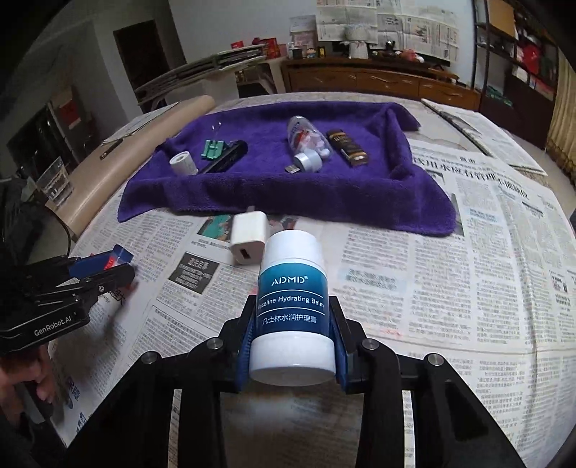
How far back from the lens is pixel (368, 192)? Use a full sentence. Along the camera's viewing axis, pixel (368, 192) is 6.0 inches out.
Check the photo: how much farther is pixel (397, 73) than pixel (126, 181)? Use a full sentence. The depth gap between pixel (126, 181) and the farther pixel (397, 73) is 37.8 inches.
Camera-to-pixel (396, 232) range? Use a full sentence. The camera is separated from pixel (396, 232) by 6.4 inches.
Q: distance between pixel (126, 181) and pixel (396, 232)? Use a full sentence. Measured in 3D, the distance from pixel (126, 181) to pixel (396, 232) is 17.7 inches.
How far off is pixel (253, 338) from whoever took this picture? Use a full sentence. Judging by eye, pixel (253, 338) is 3.5 inches from the camera.
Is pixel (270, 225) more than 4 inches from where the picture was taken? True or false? true
